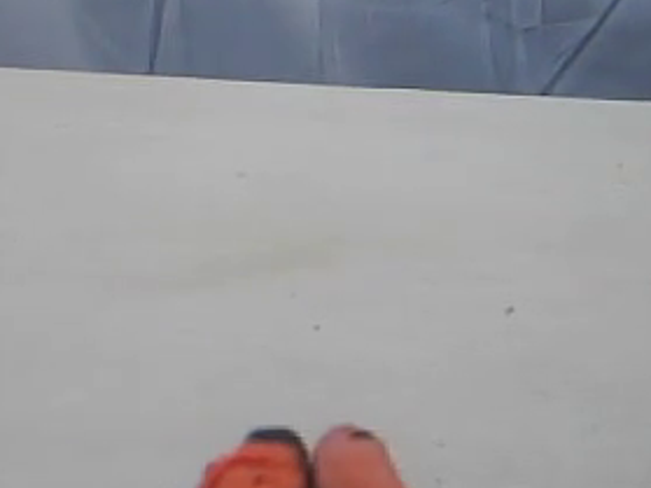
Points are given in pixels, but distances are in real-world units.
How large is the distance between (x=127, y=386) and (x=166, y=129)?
231 mm

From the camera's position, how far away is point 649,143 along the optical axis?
651 millimetres

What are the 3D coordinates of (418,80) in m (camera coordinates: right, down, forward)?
(0.069, -0.121, 0.850)

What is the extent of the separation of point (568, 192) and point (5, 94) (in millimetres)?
328

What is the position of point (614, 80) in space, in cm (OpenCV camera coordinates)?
(21.2, -12.0, 84.4)

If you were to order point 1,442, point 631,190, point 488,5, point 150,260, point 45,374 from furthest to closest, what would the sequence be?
point 488,5
point 631,190
point 150,260
point 45,374
point 1,442

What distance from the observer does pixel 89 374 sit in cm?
44.8

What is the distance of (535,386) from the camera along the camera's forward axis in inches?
17.86

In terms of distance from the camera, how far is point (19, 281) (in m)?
0.502

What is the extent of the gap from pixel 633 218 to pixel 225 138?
22.2cm

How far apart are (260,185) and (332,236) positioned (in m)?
0.061

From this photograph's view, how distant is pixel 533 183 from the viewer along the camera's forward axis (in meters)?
0.603

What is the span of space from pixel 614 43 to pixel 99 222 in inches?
17.47

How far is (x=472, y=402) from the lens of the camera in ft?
1.455

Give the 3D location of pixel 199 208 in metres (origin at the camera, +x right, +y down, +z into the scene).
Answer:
(-0.062, -0.017, 0.564)

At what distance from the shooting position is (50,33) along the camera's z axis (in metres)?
0.815

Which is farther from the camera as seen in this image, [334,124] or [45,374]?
[334,124]

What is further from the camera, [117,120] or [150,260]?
[117,120]

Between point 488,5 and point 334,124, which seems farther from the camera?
point 488,5

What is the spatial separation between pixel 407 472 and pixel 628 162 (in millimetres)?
289

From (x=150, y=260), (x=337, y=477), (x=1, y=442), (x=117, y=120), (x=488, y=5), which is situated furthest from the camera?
(x=488, y=5)

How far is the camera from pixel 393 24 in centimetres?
82.8

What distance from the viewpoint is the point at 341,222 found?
55.8 centimetres
